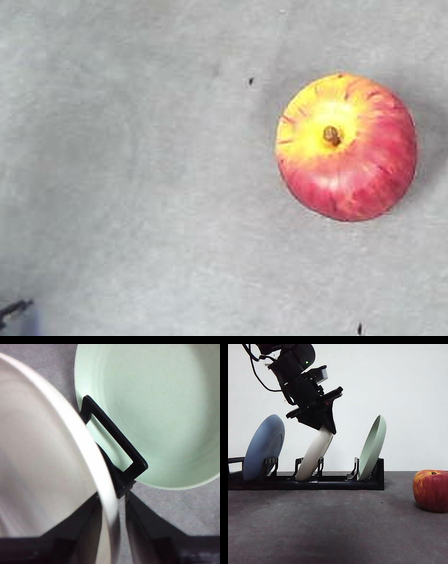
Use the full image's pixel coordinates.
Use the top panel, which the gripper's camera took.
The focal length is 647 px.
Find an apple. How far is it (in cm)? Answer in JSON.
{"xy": [346, 149], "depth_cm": 30.7}
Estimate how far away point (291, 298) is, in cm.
35.3
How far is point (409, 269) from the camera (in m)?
0.34
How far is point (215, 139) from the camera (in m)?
0.39
